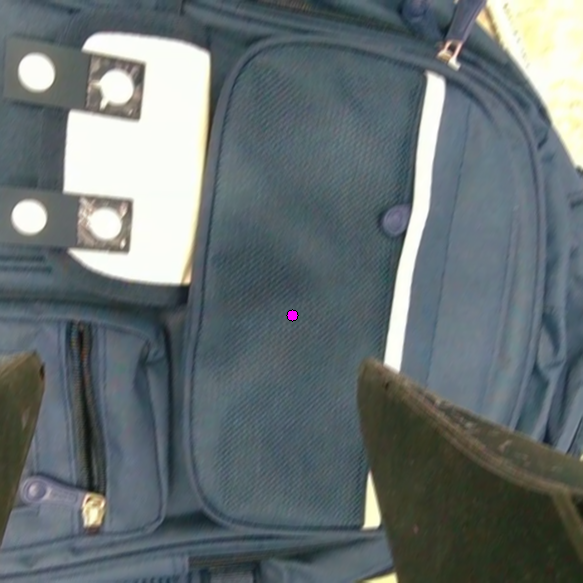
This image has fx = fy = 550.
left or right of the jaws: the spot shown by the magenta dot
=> right
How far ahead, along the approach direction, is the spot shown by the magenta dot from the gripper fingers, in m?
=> 0.084 metres
